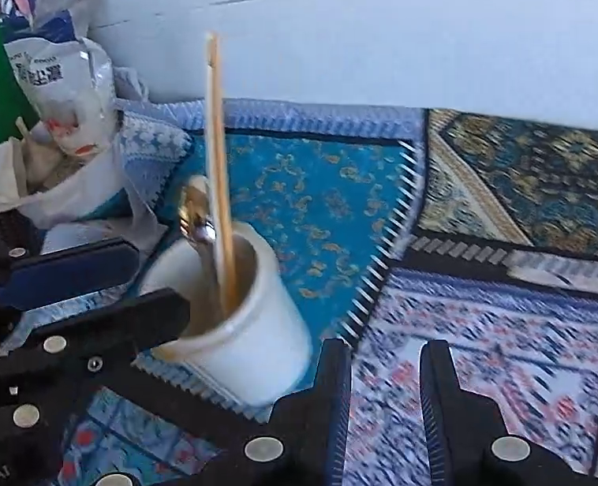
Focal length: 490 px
**Question:** need distance the spot at (400, 207) to the spot at (235, 274)
I need it in meters. Tell me briefly.
**Answer:** Roughly 0.166 meters.

**Question:** Compute the depth of the spot at (195, 212) in camera coordinates. I need it in meters. Tell me briefly.
**Answer:** Roughly 0.318 meters from the viewpoint.

**Question:** What's the camera's distance to the spot at (336, 68), in meters? Tell me briefly.
**Answer:** I'd estimate 0.387 meters.

**Question:** What's farther from the viewpoint: the spot at (235, 274) or the spot at (34, 233)? Tell me briefly.
**Answer:** The spot at (34, 233), I'd say.

**Question:** Give the depth of the spot at (400, 207) relative to the camera. I need it in meters. Tell me briefly.
**Answer:** The spot at (400, 207) sits about 0.403 meters away.

**Question:** Say the depth of the spot at (151, 386). I need it in meters. Tell me briefly.
**Answer:** Around 0.366 meters.

